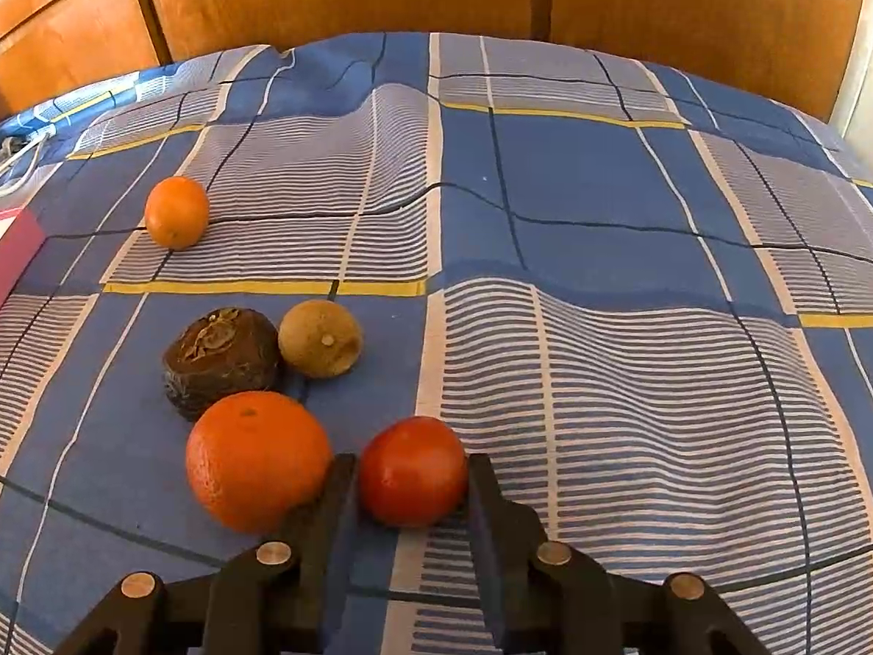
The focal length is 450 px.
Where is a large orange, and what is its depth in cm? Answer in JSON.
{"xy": [257, 459], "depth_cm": 9.9}
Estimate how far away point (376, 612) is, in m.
0.100
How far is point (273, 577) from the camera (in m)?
0.069
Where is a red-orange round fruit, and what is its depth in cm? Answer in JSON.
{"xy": [412, 470], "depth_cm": 10.5}
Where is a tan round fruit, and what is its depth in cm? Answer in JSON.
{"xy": [320, 339], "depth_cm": 13.5}
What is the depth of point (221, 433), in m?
0.104
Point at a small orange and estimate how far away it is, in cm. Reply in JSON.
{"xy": [176, 213], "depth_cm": 18.3}
